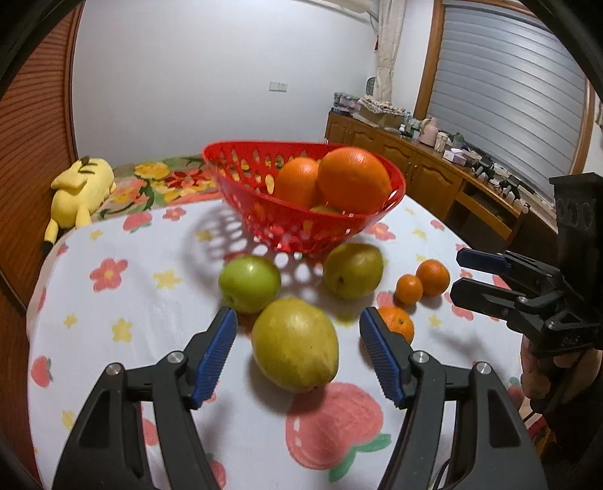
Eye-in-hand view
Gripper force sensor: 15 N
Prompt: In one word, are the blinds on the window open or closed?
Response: Closed

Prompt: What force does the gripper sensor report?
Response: The gripper force sensor reports 15 N.

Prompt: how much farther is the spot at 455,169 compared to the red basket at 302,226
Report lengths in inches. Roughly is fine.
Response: 36

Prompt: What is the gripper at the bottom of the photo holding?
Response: Nothing

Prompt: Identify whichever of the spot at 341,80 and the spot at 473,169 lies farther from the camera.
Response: spot at 341,80

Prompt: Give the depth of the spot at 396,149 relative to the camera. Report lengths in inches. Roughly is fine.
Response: 58

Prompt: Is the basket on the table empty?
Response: No, there are orange fruits in it.

